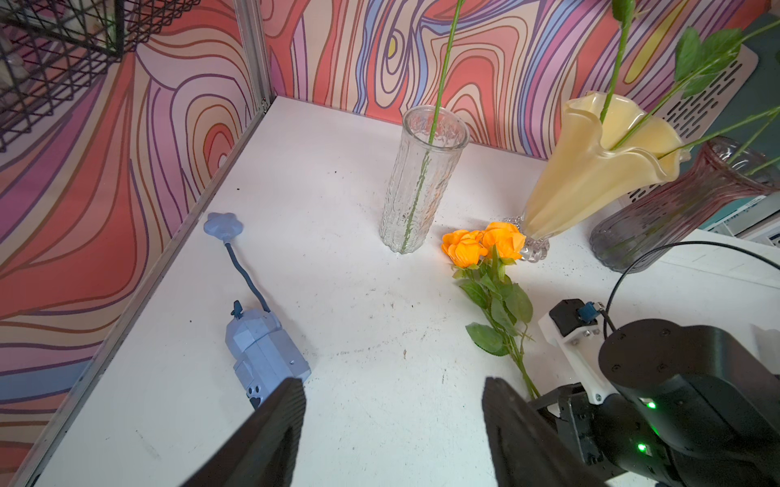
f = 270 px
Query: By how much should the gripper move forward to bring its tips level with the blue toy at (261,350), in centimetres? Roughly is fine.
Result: 14
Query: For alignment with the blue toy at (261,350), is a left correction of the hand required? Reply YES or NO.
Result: YES.
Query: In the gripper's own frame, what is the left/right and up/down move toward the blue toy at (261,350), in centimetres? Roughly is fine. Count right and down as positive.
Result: -13, 13
